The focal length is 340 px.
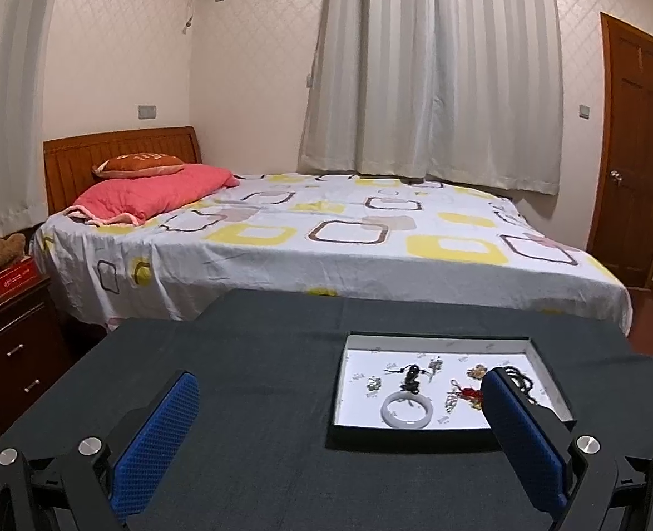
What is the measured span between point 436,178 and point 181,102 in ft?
6.047

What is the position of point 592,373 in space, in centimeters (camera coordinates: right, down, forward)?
(47.1, 18.9, 45.3)

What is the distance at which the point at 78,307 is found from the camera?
102.4 cm

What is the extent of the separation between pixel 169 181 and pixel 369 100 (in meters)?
1.235

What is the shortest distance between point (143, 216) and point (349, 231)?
2.563ft

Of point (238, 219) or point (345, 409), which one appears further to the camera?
point (238, 219)

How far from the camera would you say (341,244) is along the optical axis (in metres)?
0.891

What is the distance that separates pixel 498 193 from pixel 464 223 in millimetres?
1086

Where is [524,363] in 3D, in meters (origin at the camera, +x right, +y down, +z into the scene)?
(0.340, 0.167, 0.503)

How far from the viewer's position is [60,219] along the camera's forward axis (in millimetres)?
1076

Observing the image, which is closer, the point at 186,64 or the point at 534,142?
the point at 534,142

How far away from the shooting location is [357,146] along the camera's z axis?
2.061 meters

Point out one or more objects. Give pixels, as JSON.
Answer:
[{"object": "tray", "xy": [341, 397]}]

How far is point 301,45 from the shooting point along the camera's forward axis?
1943 mm

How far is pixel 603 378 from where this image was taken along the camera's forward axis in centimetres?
43.5

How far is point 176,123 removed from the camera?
2105 millimetres

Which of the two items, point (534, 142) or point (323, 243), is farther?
point (534, 142)

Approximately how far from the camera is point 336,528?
0.887 feet
